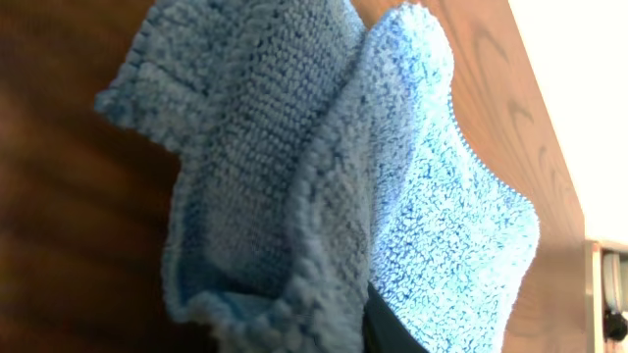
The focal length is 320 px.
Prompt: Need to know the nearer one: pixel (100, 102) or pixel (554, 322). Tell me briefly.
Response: From the camera's viewpoint, the closer of pixel (100, 102) and pixel (554, 322) is pixel (100, 102).

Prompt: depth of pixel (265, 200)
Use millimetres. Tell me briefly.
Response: From where the picture was taken, pixel (265, 200) is about 76 millimeters away.

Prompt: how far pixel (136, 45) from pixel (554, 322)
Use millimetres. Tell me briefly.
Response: Pixel (136, 45) and pixel (554, 322) sit about 589 millimeters from each other.

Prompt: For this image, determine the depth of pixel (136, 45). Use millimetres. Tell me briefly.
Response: Relative to the camera, pixel (136, 45) sits at a depth of 67 millimeters.

